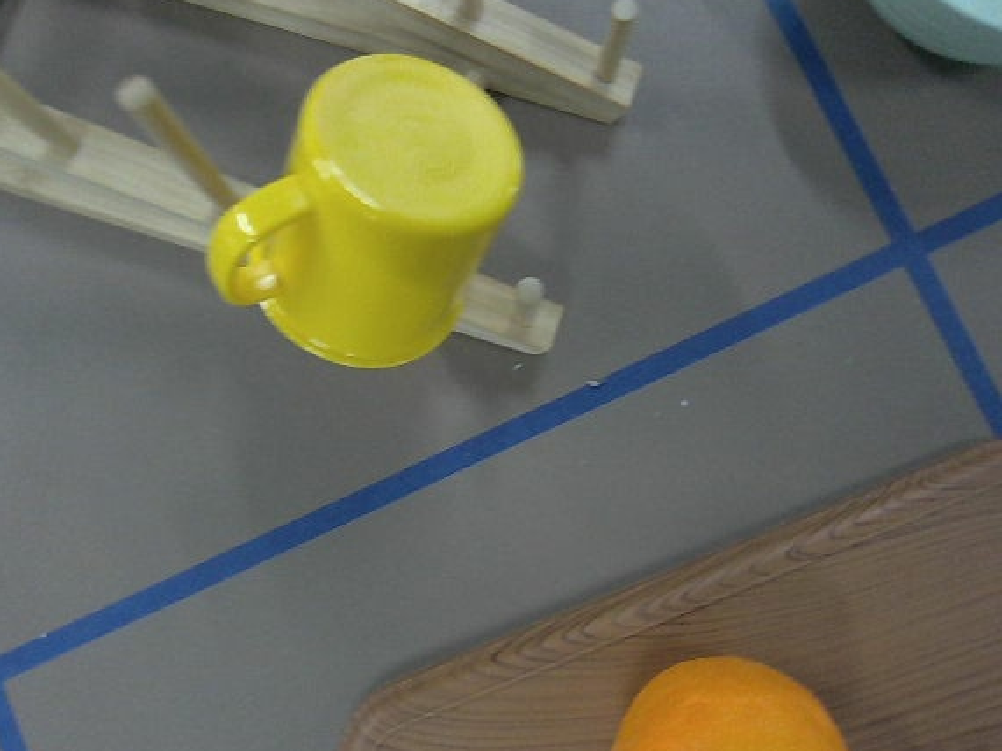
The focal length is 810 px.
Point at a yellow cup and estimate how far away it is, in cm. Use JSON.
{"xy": [358, 250], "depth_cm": 22.6}
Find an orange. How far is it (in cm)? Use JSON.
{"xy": [729, 746], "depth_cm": 24.6}
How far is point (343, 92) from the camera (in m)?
0.23
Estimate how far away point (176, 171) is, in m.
0.28
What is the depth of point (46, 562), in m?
0.33
